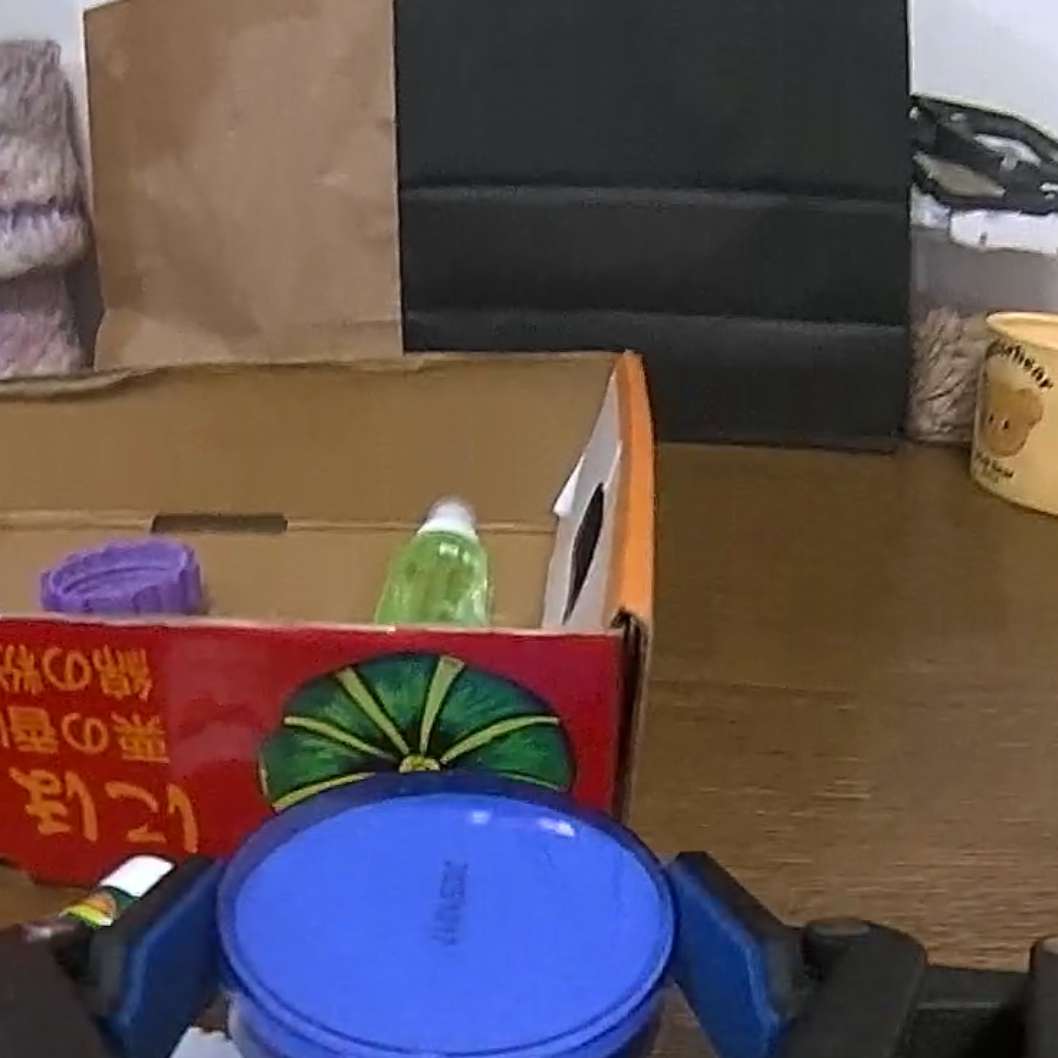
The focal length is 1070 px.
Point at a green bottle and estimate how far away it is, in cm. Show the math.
Pixel: (436, 565)
Edges: (390, 563), (489, 563)
Apparent size = 489 - 390 = 99 px
True size ≈ 3.0 cm
Distance = focal length * true size / apparent size = 1070 * 3.0 / 99 = 32.4 cm
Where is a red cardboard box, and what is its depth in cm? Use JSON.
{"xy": [101, 720], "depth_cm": 20.4}
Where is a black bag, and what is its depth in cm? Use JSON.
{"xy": [654, 132], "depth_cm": 47.3}
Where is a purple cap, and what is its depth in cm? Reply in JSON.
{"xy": [125, 580], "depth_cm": 33.9}
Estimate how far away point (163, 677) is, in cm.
19.6
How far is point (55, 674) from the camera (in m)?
0.20
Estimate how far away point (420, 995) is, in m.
0.12
